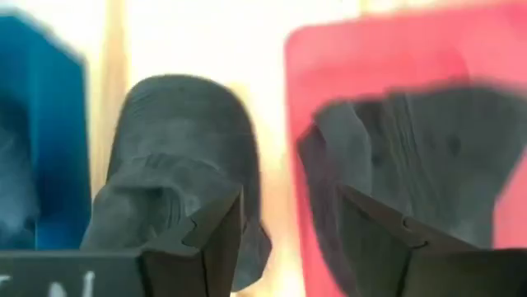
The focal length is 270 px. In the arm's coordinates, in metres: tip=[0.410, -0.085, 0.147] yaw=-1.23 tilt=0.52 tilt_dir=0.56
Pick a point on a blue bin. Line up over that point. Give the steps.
Blue bin: at (41, 71)
Where the gripper would land: (296, 196)
Offset right in the picture ≈ -0.225 m
Offset up in the picture ≈ 0.111 m
Picture right, in the arm's axes = (cos(yaw), sin(yaw)) = (cos(-1.23), sin(-1.23)) = (0.334, -0.942)
Picture up, in the arm's axes = (-sin(yaw), cos(yaw)) = (0.942, 0.334)
Move = offset right × picture right + offset up × picture up = -0.225 × (0.334, -0.942) + 0.111 × (0.942, 0.334) = (0.029, 0.249) m
Target = tip + move = (0.410, -0.085) + (0.029, 0.249) = (0.439, 0.164) m
Distance to move = √(0.029² + 0.249²) = 0.251 m
Lined up already (within 0.02 m)? 0.251 ≥ 0.02, so no
